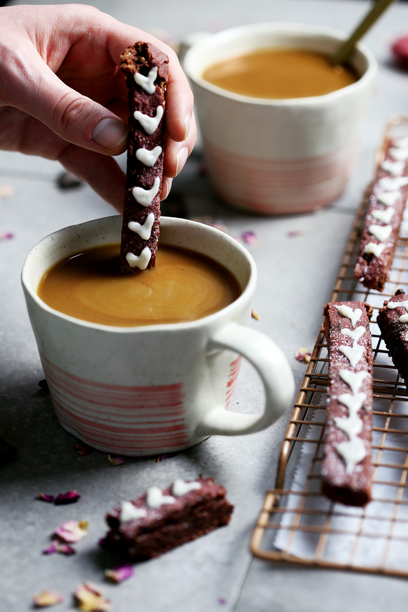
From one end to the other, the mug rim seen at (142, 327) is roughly 9.5cm.
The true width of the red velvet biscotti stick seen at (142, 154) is 1.5cm.
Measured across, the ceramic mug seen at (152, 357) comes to 9.7cm.
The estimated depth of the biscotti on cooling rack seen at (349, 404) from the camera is 37.5cm.
